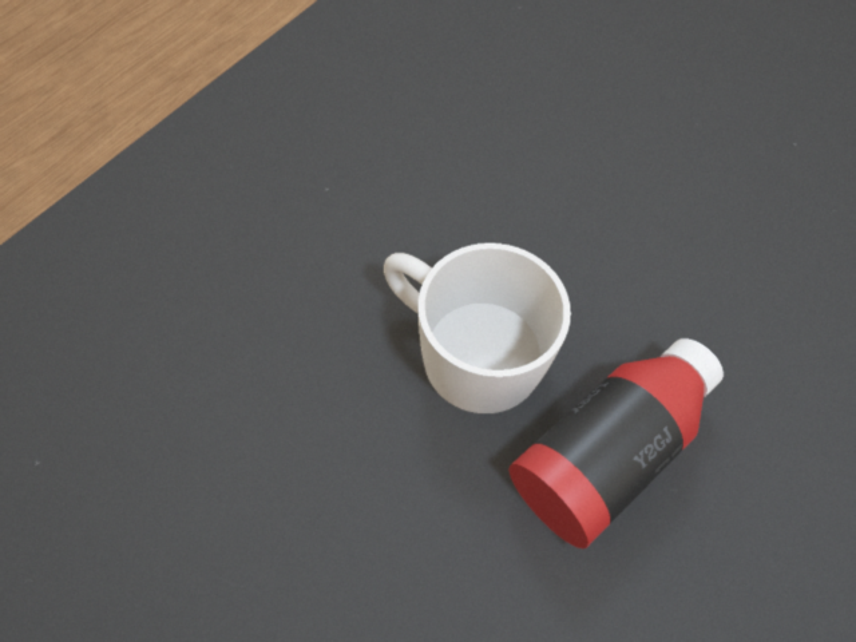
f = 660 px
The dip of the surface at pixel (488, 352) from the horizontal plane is 0°.
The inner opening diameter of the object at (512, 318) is 6.9 centimeters.
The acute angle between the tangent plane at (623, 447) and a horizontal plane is 13°.
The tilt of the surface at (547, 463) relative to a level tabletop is 30°.
